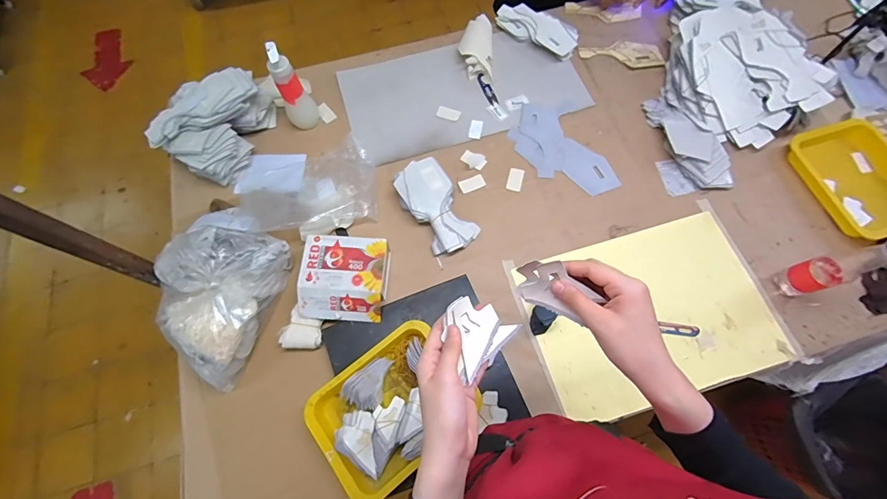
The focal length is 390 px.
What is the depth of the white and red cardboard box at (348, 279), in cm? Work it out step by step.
Edges: (297, 278), (386, 278)
Real span ~ 17.3 cm
Apparent span = 386 - 297 = 89 px
Distance from the camera = focal length * real span / apparent span = 390 * 17.3 / 89 = 75.8 cm
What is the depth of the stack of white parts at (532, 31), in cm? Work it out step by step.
Edges: (498, 10), (576, 46)
Real span ~ 22.8 cm
Apparent span = sqrt((576 - 498)**2 + (46 - 10)**2) = 86 px
Distance from the camera = focal length * real span / apparent span = 390 * 22.8 / 86 = 103.4 cm
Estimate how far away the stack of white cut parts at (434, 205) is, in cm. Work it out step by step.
Edges: (409, 164), (463, 248)
Real span ~ 21.4 cm
Apparent span = sqrt((463 - 409)**2 + (248 - 164)**2) = 100 px
Distance from the camera = focal length * real span / apparent span = 390 * 21.4 / 100 = 83.5 cm
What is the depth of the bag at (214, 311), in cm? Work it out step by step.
Edges: (249, 216), (178, 354)
Real span ~ 29.2 cm
Apparent span = sqrt((249 - 178)**2 + (354 - 216)**2) = 155 px
Distance from the camera = focal length * real span / apparent span = 390 * 29.2 / 155 = 73.5 cm
